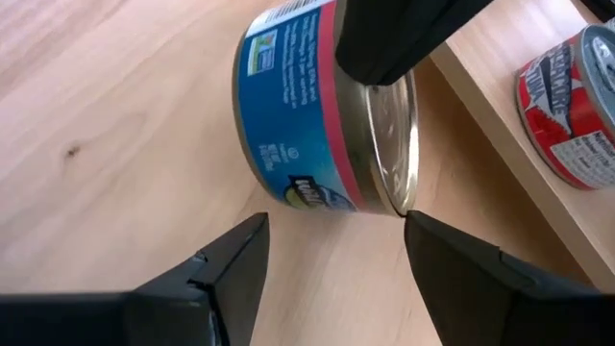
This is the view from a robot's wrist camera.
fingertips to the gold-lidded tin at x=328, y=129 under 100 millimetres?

Yes

